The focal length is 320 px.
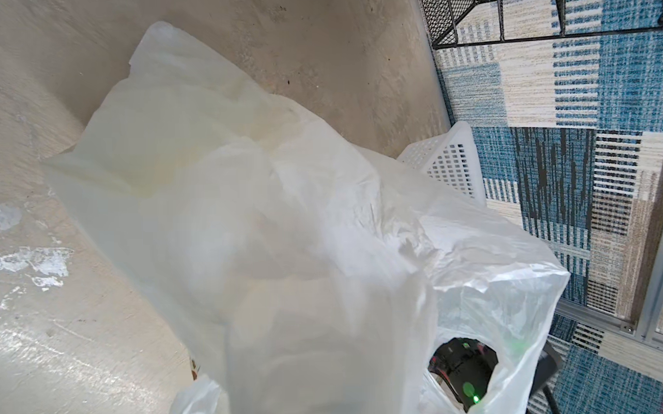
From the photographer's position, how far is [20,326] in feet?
0.983

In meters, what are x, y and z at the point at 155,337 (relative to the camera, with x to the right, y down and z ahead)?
(-0.189, 0.134, 0.369)

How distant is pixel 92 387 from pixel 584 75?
2.406 feet

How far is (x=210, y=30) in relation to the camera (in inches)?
13.81

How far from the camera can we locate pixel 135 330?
0.356 metres

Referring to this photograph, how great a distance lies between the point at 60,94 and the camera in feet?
0.952

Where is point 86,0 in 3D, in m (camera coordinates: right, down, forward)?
(-0.198, -0.157, 0.290)

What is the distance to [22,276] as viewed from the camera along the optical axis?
29.5cm

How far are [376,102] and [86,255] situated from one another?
0.409 meters

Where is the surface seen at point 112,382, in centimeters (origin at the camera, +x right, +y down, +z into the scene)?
(-22.4, 17.1, 35.1)

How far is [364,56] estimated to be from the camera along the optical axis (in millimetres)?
488

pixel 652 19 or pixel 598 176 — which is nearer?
pixel 652 19

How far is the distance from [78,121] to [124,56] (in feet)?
0.219

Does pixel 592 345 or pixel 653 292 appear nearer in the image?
pixel 653 292

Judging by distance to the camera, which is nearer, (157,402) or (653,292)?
(157,402)

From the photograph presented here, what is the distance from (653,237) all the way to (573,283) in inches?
10.48

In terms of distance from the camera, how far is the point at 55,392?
1.060ft

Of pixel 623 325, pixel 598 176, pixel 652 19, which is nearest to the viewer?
pixel 652 19

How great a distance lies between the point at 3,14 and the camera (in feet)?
0.868

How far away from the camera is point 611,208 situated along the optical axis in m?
0.586

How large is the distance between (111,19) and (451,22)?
1.354 ft

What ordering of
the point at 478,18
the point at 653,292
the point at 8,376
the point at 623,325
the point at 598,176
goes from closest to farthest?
the point at 8,376 < the point at 478,18 < the point at 598,176 < the point at 653,292 < the point at 623,325

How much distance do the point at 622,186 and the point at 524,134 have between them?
19.3 centimetres
